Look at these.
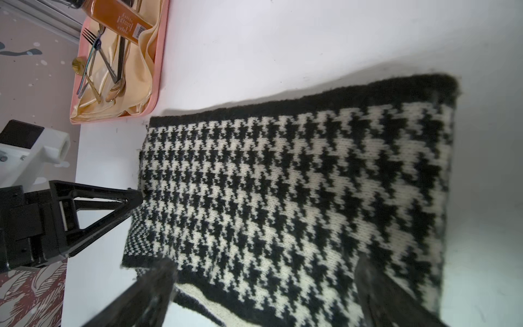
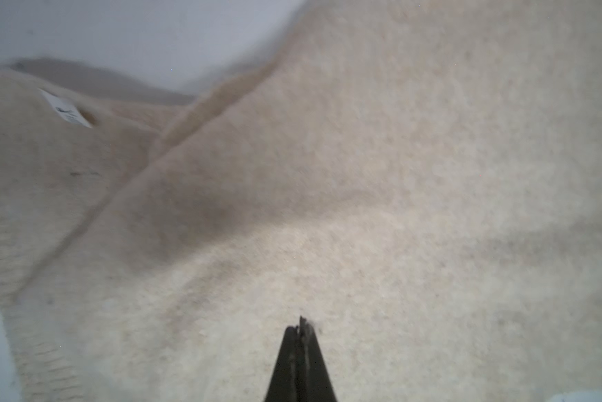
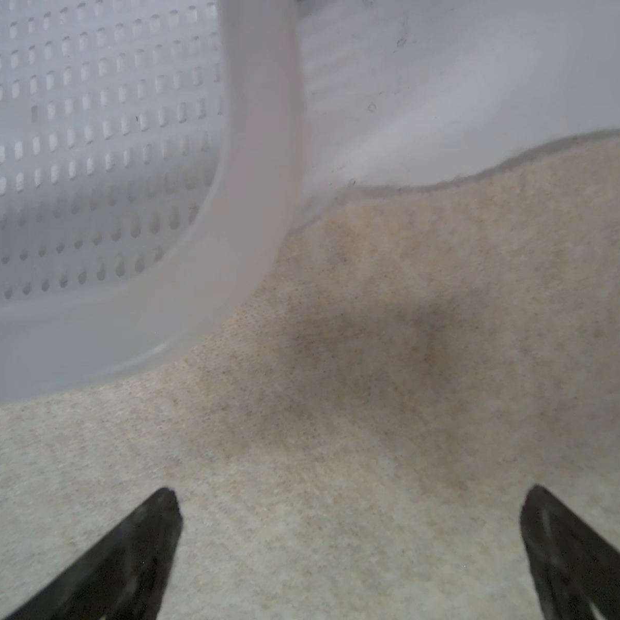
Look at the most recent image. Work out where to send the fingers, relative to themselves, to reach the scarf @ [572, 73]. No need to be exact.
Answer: Roughly 10cm right, 11cm up and 13cm forward.
